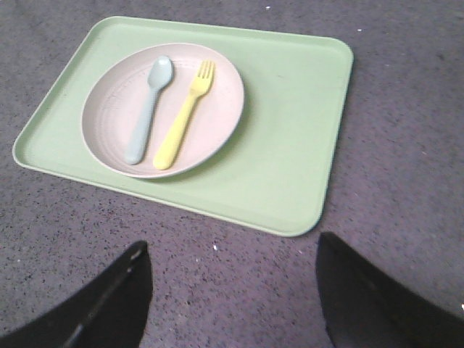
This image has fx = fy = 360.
Operator: How far to the left or right of where the gripper is pointing is the light-green tray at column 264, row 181? [cm] Round it. Digits only. Count right as positive.
Robot: +3
Operator: Determine if the end effector, advanced 80 cm along its pointing direction, would still be short of the plate at column 113, row 105. Return a boolean.
Robot: false
Operator: Please tell me the depth of the light-green tray as seen from the camera. [cm] Round it. Digits only.
Robot: 38
Operator: What is the depth value of the light-blue spoon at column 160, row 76? [cm] Round it. Digits only.
Robot: 48
